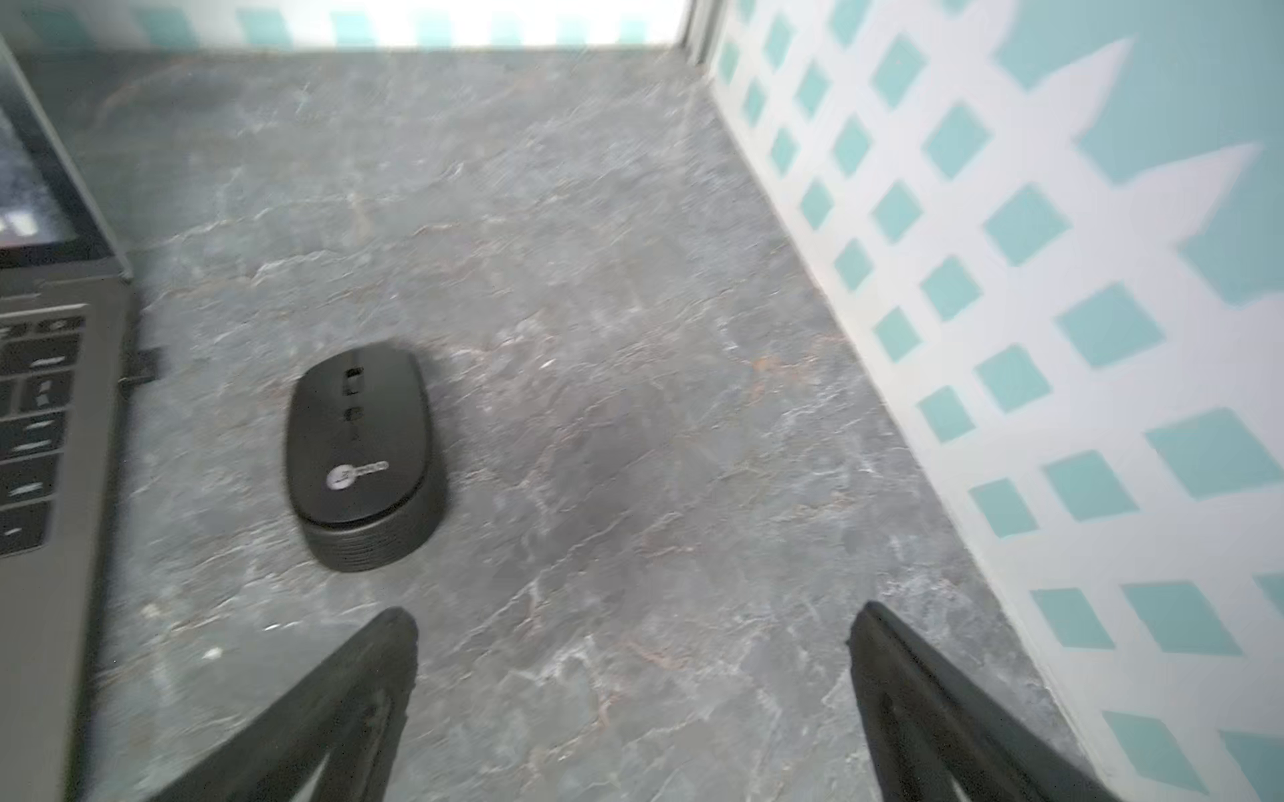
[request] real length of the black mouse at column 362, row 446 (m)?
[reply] around 0.098 meters
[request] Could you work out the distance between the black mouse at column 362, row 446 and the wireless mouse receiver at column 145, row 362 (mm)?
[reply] around 119 millimeters
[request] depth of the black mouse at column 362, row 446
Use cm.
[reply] around 19.2 centimeters
